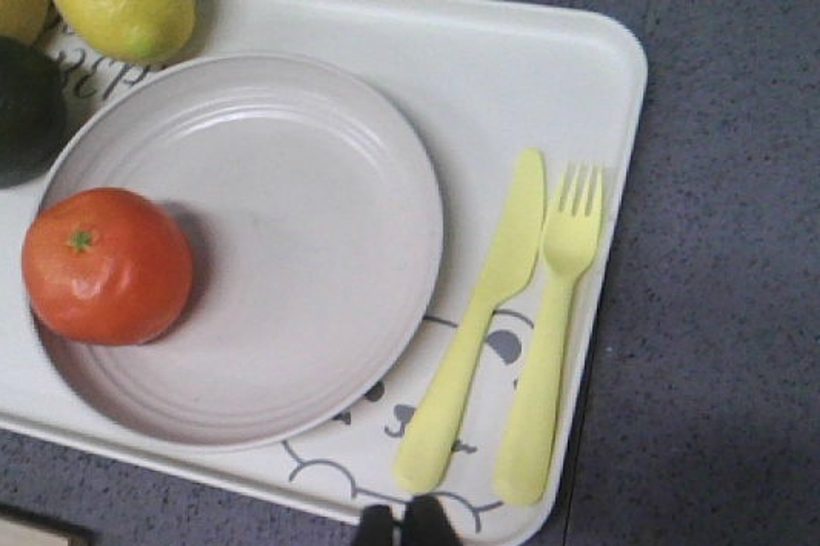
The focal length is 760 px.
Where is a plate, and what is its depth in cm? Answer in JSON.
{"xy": [294, 176], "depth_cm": 38.4}
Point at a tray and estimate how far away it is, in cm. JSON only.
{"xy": [491, 80], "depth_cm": 38.3}
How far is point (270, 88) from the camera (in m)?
0.398
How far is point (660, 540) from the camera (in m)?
0.316
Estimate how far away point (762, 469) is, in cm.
31.9
